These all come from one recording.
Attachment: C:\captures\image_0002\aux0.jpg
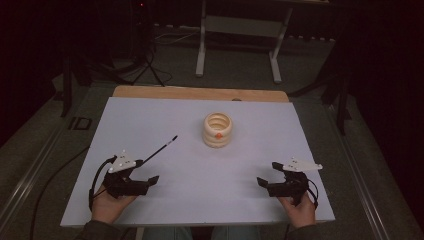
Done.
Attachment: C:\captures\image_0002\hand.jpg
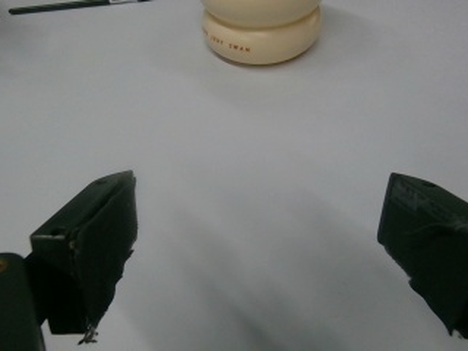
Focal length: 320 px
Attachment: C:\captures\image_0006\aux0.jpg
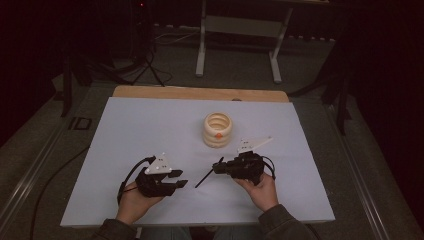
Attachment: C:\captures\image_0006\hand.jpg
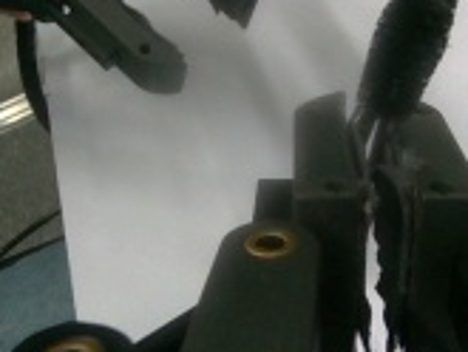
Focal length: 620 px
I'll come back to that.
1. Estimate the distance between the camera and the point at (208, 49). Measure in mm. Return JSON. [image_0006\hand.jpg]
{"answer_mm": 322}
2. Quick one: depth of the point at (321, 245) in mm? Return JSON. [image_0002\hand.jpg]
{"answer_mm": 169}
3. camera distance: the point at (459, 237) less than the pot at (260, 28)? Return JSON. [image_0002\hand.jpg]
{"answer": true}
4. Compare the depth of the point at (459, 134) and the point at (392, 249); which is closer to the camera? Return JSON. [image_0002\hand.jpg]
{"answer": "point at (392, 249)"}
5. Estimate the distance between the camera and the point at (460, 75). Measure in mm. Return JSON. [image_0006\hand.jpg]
{"answer_mm": 252}
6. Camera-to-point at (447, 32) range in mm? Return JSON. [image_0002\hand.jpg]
{"answer_mm": 282}
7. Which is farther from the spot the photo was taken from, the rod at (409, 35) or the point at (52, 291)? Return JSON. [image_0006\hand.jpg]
{"answer": "point at (52, 291)"}
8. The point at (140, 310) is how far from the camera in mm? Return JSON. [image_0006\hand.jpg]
{"answer_mm": 249}
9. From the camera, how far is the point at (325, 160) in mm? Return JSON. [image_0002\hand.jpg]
{"answer_mm": 203}
